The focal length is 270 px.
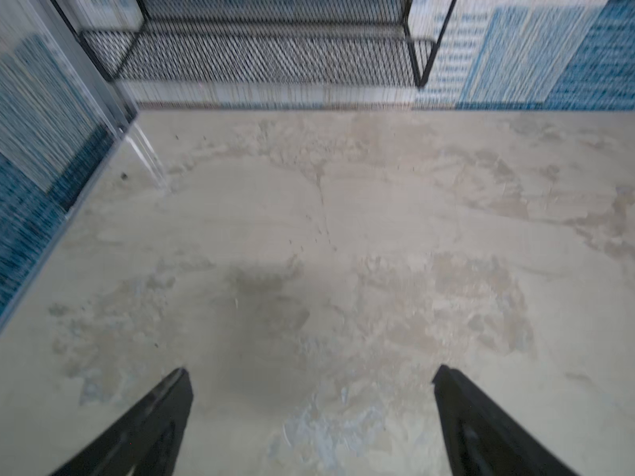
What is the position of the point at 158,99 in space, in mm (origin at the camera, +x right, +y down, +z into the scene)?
(-225, -185, 380)

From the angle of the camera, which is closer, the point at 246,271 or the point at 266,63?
the point at 246,271

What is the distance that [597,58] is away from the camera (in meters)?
0.341

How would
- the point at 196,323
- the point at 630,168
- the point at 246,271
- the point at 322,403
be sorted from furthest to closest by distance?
the point at 630,168 → the point at 246,271 → the point at 196,323 → the point at 322,403

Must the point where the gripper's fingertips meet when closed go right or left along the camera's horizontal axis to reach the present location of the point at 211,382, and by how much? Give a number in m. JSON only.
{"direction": "left", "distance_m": 0.077}

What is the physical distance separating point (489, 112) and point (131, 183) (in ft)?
1.512

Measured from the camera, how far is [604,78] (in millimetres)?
358

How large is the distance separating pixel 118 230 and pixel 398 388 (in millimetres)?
288

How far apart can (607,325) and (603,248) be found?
0.076 metres

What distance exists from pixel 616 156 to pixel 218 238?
462mm

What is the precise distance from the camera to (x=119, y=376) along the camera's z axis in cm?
19.7

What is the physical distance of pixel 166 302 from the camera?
0.226m

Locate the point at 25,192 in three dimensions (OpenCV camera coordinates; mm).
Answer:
(-286, -42, 266)

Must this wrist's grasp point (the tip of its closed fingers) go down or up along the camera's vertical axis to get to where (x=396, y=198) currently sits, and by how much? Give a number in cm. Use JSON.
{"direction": "up", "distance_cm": 8.7}

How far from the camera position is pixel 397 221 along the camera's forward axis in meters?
0.264

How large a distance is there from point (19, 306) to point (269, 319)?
0.697 ft

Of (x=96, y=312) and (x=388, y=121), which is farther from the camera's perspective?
(x=388, y=121)

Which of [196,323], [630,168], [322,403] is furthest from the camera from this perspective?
[630,168]

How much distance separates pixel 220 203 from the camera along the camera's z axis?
0.923 feet

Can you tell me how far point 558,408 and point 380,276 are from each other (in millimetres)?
143

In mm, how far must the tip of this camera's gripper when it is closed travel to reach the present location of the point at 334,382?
106

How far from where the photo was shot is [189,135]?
34.7 cm

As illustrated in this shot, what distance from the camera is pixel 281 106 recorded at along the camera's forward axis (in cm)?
37.8

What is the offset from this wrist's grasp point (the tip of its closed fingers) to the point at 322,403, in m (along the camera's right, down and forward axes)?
(0.001, 0.058, 0.088)

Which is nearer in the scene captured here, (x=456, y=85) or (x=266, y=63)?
(x=266, y=63)

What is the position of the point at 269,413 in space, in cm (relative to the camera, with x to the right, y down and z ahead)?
(-3.2, 11.1, 18.3)

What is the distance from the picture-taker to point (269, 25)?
1.060 ft
